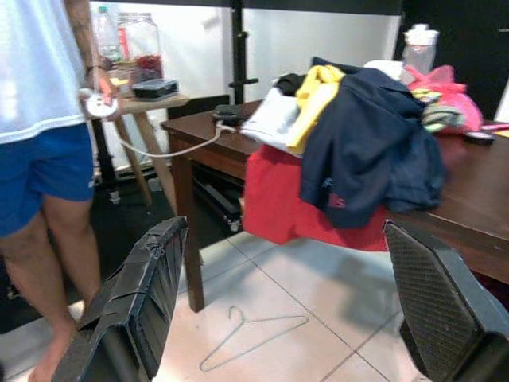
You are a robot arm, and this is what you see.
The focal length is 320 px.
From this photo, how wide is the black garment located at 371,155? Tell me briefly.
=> roughly 18.7cm
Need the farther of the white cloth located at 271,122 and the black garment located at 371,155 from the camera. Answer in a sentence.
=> The white cloth is deeper.
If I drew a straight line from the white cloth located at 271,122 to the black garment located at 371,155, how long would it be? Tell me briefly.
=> Close to 17.3cm.
